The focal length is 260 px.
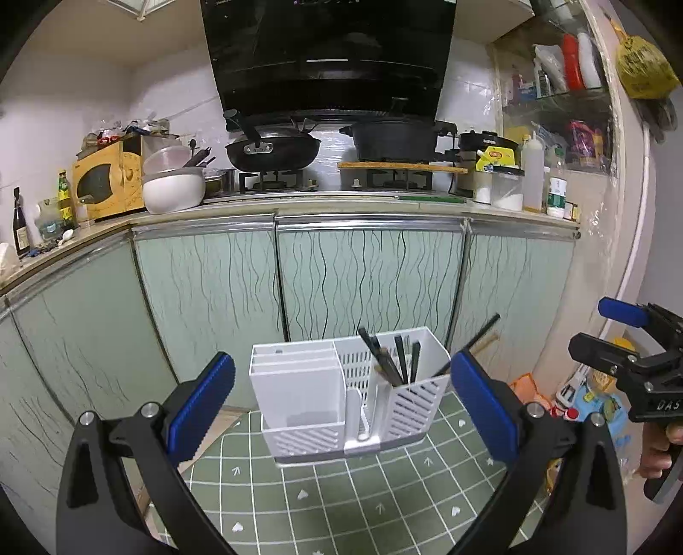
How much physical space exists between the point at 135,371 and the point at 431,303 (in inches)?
34.37

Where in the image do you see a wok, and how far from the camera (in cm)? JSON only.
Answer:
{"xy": [273, 149], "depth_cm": 67.0}

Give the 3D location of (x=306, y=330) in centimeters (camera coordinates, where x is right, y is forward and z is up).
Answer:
(-9.1, 68.6, -12.7)

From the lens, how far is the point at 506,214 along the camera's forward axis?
1.811 feet

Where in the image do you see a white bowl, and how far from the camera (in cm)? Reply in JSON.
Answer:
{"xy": [172, 188], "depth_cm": 53.1}

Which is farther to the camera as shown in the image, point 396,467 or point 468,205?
point 468,205

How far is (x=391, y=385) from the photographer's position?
0.280 m

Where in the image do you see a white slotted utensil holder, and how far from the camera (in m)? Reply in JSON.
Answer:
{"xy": [341, 397], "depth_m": 0.285}

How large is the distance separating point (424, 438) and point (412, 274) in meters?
0.381

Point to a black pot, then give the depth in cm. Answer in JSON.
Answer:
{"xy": [393, 136], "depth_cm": 69.4}

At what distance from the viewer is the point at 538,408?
60 millimetres

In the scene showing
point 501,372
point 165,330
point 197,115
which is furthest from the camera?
point 197,115

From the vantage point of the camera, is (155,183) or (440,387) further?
(155,183)

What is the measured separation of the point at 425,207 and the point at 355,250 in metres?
0.190

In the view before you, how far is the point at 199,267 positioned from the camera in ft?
2.005

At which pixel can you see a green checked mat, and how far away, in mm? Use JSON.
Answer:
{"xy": [341, 503], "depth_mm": 265}

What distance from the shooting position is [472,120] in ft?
3.067

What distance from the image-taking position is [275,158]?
0.705 metres

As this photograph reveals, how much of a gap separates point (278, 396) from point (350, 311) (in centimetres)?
39.6

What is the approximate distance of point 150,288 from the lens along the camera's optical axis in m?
0.635

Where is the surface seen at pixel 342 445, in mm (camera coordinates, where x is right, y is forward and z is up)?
(2, 314, -225)

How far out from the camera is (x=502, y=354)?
0.716m
